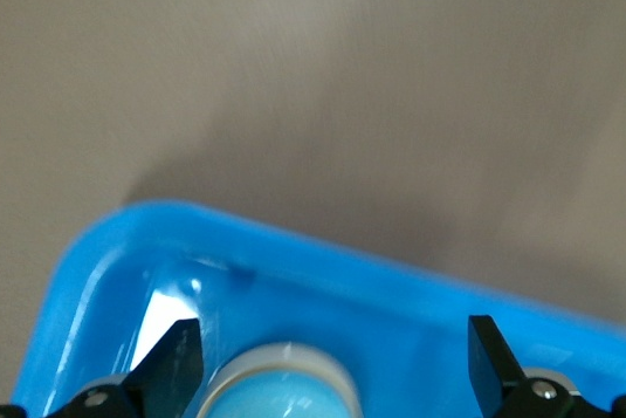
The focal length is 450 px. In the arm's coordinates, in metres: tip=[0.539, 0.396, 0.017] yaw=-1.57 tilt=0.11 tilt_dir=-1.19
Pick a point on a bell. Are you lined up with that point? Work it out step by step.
Bell: at (281, 405)
Where the gripper would land: (331, 300)
Error right in the image ≈ -0.019 m
Error up in the image ≈ -0.024 m
Image right, in the arm's axes = (cos(yaw), sin(yaw)) = (cos(-1.57), sin(-1.57)) = (0.001, -1.000)
Image up, in the arm's axes = (-sin(yaw), cos(yaw)) = (1.000, 0.001)
Move = error right × image right + error up × image up = -0.019 × (0.001, -1.000) + (-0.024) × (1.000, 0.001) = (-0.024, 0.019) m
Target = tip + move = (0.539, 0.396) + (-0.024, 0.019) = (0.515, 0.415) m
Length of the move = √((-0.024)² + 0.019²) = 0.031 m
Lined up (within 0.02 m)? 0.031 ≥ 0.02, so no
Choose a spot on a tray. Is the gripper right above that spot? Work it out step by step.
Tray: at (373, 280)
Where the gripper would land: (331, 300)
Error right in the image ≈ 0.014 m
Error up in the image ≈ 0.017 m
Image right, in the arm's axes = (cos(yaw), sin(yaw)) = (cos(-1.57), sin(-1.57)) = (0.001, -1.000)
Image up, in the arm's axes = (-sin(yaw), cos(yaw)) = (1.000, 0.001)
Move = error right × image right + error up × image up = 0.014 × (0.001, -1.000) + 0.017 × (1.000, 0.001) = (0.017, -0.014) m
Target = tip + move = (0.539, 0.396) + (0.017, -0.014) = (0.556, 0.382) m
Length of the move = √(0.017² + (-0.014)²) = 0.022 m
Lined up (within 0.02 m)? 0.022 ≥ 0.02, so no
